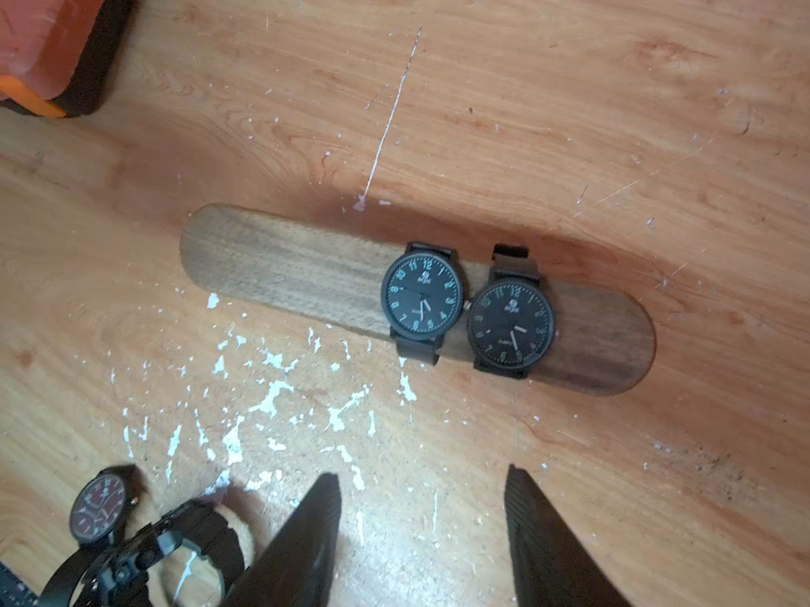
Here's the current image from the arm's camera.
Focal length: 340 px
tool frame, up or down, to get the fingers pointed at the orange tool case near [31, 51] It's up.
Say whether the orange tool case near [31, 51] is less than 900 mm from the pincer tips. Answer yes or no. yes
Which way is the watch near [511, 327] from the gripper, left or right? Right, I think.
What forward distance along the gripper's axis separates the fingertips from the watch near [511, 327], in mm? 51 mm ahead.
